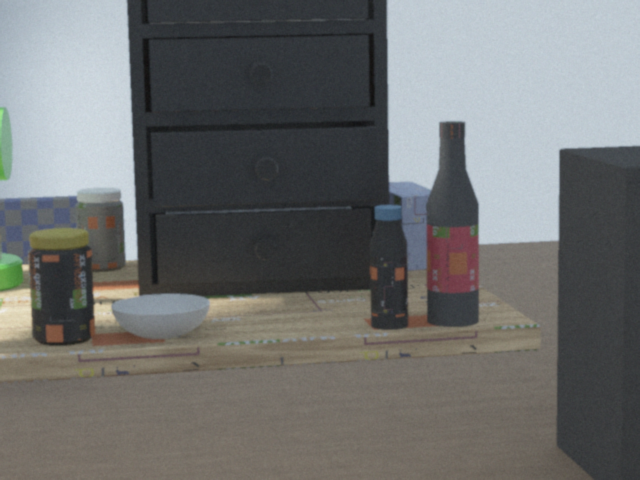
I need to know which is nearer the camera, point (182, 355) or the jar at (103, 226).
Point (182, 355).
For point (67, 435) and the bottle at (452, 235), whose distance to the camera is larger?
Point (67, 435).
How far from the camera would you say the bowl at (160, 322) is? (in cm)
~151 centimetres.
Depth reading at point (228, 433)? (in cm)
~368 centimetres.
